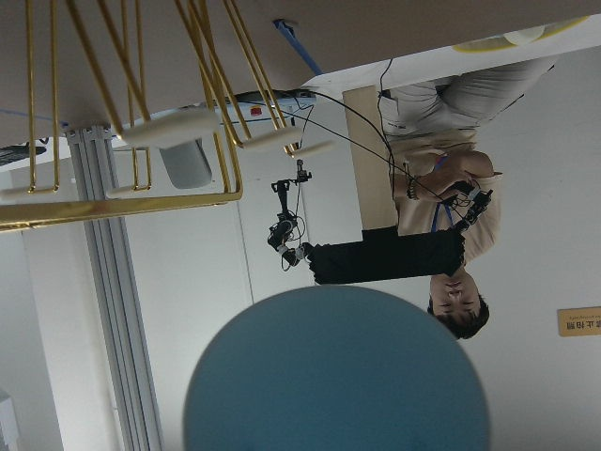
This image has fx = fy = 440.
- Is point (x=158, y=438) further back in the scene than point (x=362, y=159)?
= No
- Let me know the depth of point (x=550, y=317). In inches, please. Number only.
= 91.5
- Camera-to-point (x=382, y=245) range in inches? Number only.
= 48.6
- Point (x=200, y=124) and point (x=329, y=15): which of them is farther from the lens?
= point (x=329, y=15)
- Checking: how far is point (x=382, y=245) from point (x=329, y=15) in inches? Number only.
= 34.1
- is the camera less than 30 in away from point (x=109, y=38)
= Yes
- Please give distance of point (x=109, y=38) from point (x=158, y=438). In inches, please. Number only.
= 25.4
